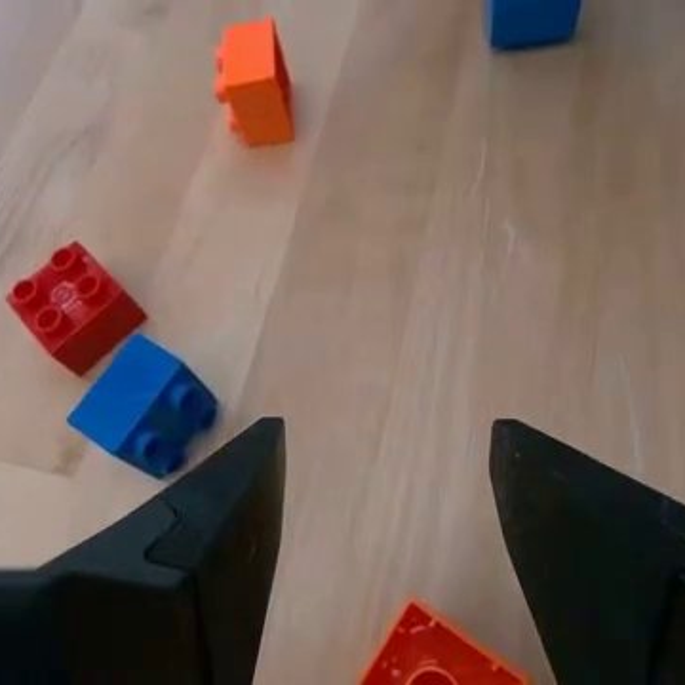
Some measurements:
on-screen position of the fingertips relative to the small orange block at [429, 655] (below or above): above
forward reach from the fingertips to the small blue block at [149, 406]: 0.056 m
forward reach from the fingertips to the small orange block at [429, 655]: 0.011 m
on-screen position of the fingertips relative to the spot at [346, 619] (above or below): above
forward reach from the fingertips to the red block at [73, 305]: 0.098 m
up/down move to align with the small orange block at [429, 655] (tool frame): 0.058 m down
